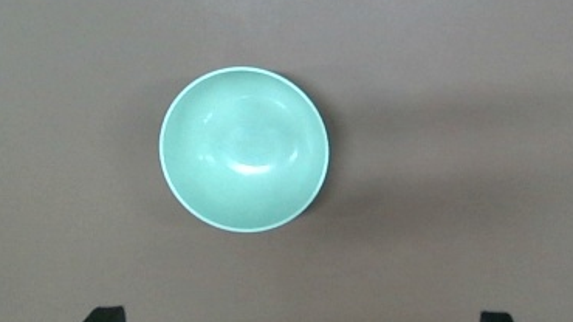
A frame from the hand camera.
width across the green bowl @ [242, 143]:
0.138 meters
